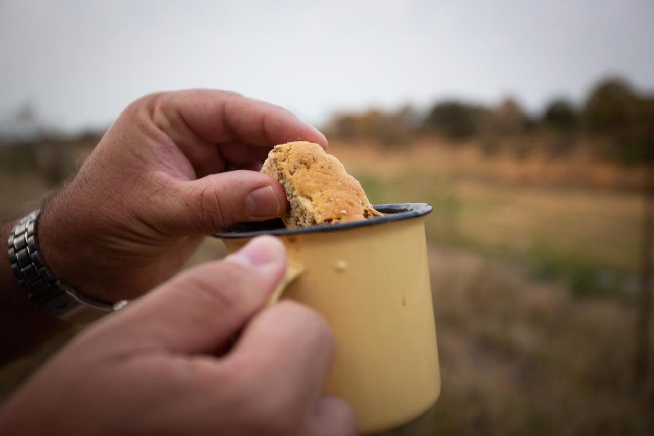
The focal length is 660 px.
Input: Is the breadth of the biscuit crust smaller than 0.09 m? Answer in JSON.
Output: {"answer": true}
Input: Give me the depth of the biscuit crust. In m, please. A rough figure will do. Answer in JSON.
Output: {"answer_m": 0.25}
